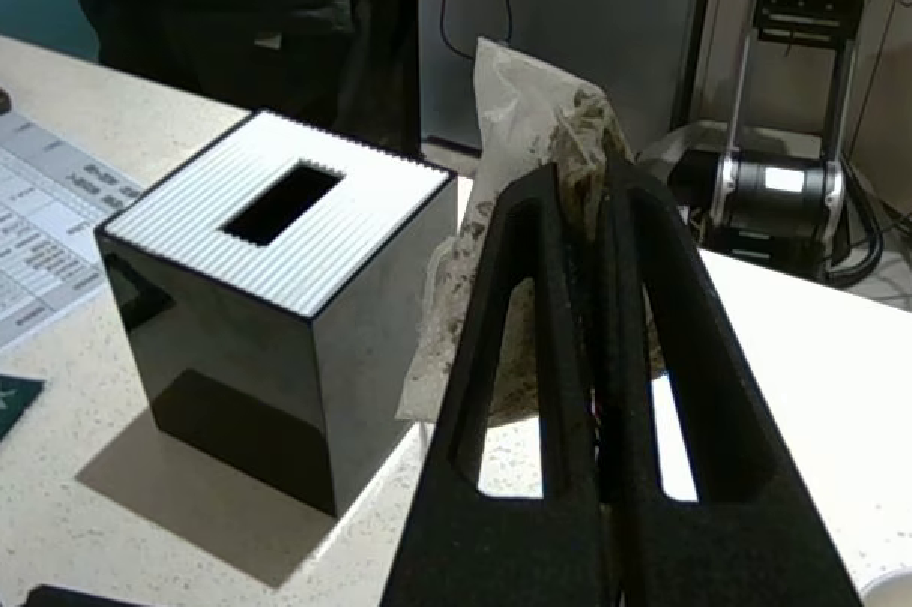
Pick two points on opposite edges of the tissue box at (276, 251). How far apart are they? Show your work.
Real span ≈ 19.5 cm
Endpoints: (209, 452), (318, 129)
Apparent span = √((318 − 209)² + (452 − 129)²) = 341 px
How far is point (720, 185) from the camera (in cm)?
136.9
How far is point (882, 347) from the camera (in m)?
0.62
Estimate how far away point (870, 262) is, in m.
1.55
